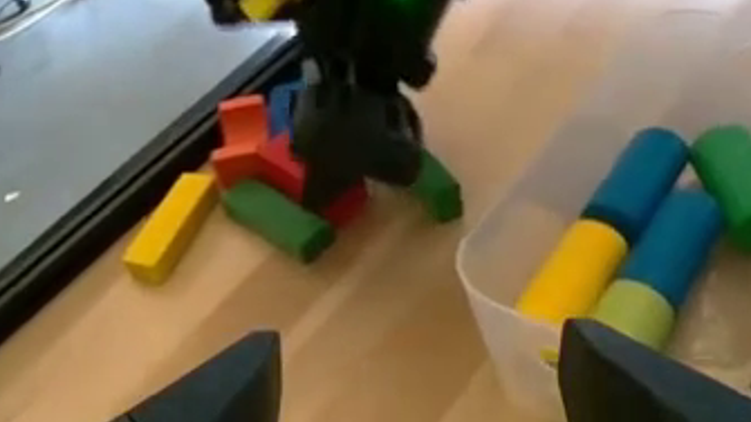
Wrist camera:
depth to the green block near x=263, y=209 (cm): 41
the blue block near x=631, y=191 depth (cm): 34
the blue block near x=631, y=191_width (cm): 3
